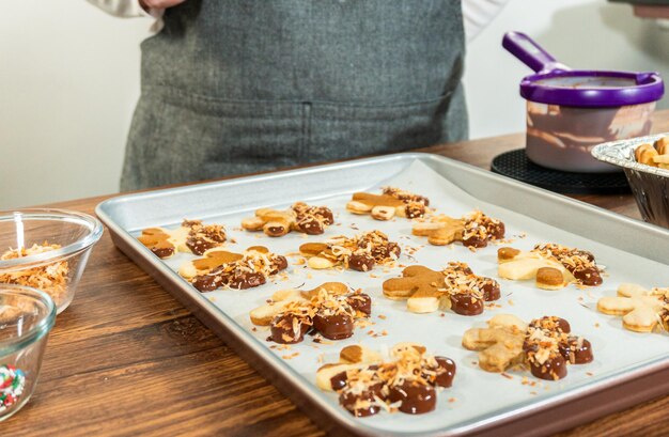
<question>The purple saucepan at 579,107 less wide than 6cm? (Y/N)</question>
<answer>N</answer>
<question>Give me the depth of the black trivet at 558,177. Reply in plain English.</question>
<answer>From the lens, the black trivet at 558,177 is about 137cm away.</answer>
<question>nearer the camera? the purple pot handle at 530,52 or the gingerbread man cookie at 387,379
Reply in plain English.</question>
<answer>Of the purple pot handle at 530,52 and the gingerbread man cookie at 387,379, the one in front from the camera's view is the gingerbread man cookie.</answer>
<question>How wide do my fingers need to spread to hold the purple pot handle at 530,52? Reply in plain English.</question>
<answer>A gripper closing on the purple pot handle at 530,52 needs an opening of about 3cm.</answer>
<question>The purple saucepan at 579,107 is how far from the camera? Reply in plain English.</question>
<answer>The picture puts the purple saucepan at 579,107 at a depth of 135cm.</answer>
